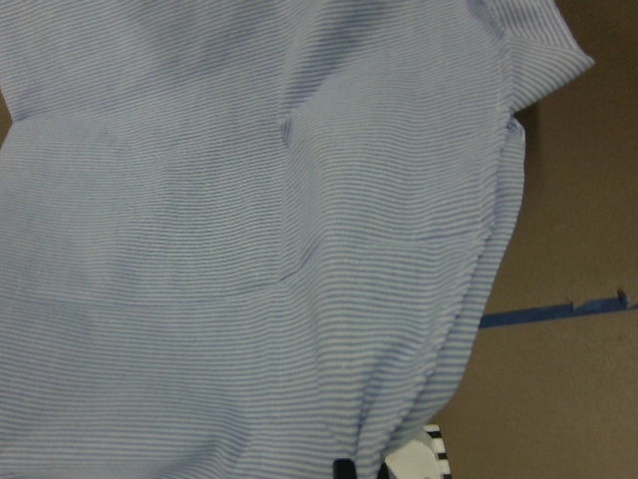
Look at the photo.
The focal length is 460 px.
1. Find the depth of point x=584, y=185. A rough figure will do.
Depth: 277 millimetres.
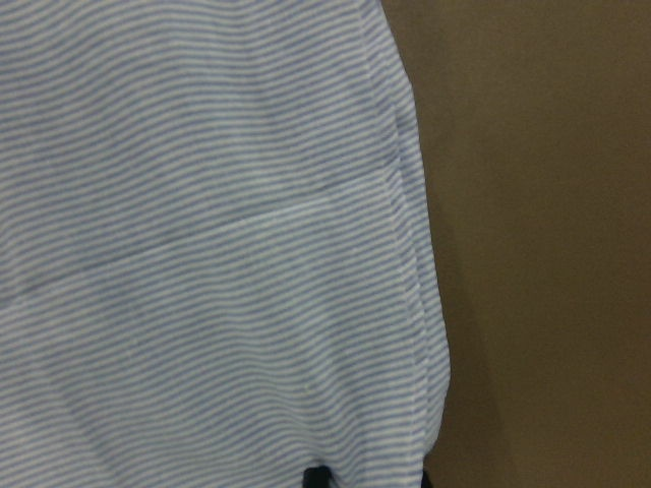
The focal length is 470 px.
2. Find the depth of point x=485, y=290. A rough figure will do.
Depth: 153 millimetres.
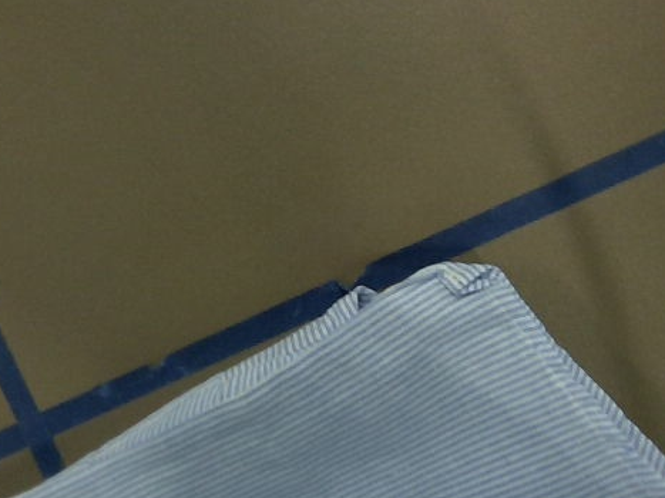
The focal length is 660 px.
3. Find the depth of point x=329, y=356. A rough figure will do.
Depth: 206 millimetres.
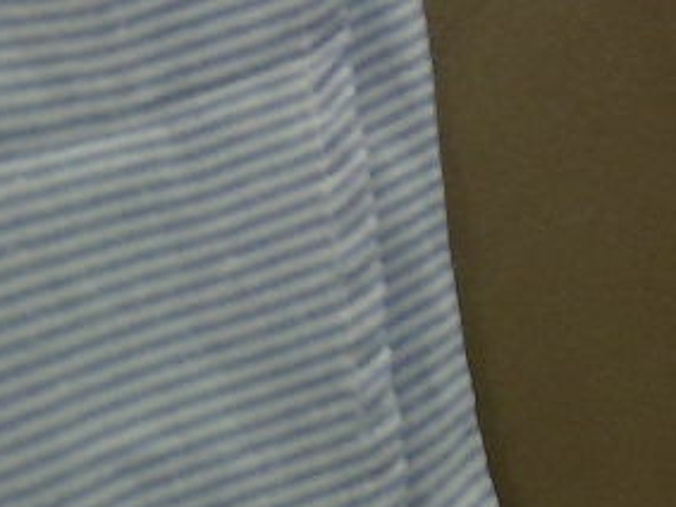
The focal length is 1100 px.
4. Find the depth of point x=63, y=22. A rough figure will do.
Depth: 129 millimetres.
